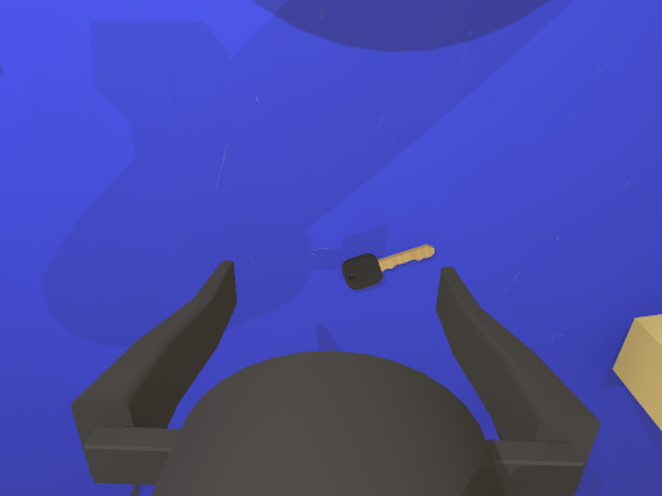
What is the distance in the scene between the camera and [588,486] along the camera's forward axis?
422 millimetres

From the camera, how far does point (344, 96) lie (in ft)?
0.609

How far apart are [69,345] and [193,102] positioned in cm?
17.0

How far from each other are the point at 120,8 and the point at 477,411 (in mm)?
337

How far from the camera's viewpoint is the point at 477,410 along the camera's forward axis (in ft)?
1.082

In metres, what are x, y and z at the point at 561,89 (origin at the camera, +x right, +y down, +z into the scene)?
(0.105, -0.072, 0.193)

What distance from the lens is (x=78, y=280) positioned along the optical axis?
228 mm

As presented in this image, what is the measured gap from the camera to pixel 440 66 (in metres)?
0.182

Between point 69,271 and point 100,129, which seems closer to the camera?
point 100,129

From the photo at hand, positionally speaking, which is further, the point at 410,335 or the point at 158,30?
the point at 410,335

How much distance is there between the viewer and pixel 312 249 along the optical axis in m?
0.230

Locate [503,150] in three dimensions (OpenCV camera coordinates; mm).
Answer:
(84, -48, 207)

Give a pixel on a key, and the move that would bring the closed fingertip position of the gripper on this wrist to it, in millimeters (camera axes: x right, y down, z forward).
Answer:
(373,266), offset (21, -5, 68)

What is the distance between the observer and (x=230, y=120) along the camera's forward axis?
7.36 inches

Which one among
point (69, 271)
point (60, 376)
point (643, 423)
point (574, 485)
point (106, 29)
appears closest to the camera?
point (574, 485)

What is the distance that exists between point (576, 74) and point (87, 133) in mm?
217

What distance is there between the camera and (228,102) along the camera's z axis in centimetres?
18.3

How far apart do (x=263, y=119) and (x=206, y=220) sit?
0.060 m
